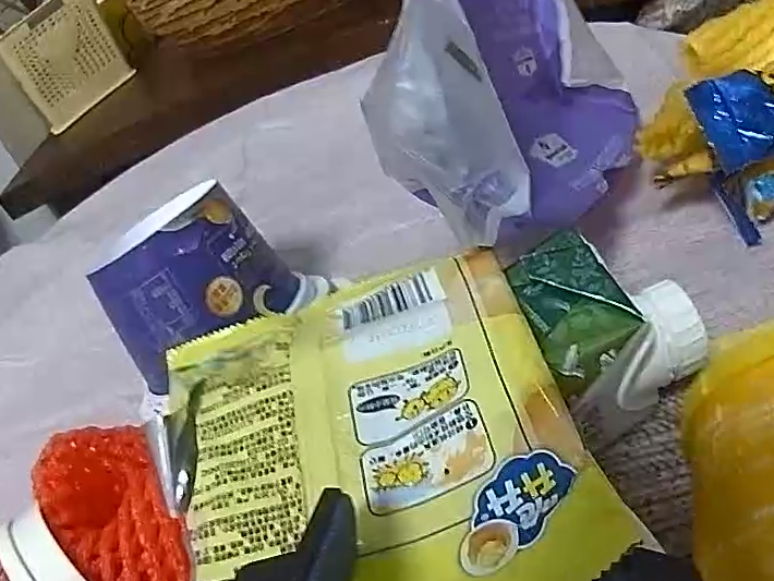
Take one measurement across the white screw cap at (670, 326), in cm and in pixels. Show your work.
True size: about 2.8 cm
Endpoints: (665, 280), (677, 380)
Apparent size = sqrt((677 - 665)^2 + (380 - 280)^2) = 101 px
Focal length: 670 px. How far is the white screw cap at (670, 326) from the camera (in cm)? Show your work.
Distance from the camera = focal length * true size / apparent size = 670 * 2.8 / 101 = 18.6 cm
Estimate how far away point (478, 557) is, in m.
0.12
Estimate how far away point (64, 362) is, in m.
0.31
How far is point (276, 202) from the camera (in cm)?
34.2
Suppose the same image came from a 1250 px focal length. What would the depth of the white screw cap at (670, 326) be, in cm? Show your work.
Distance from the camera = focal length * true size / apparent size = 1250 * 2.8 / 101 = 34.7 cm
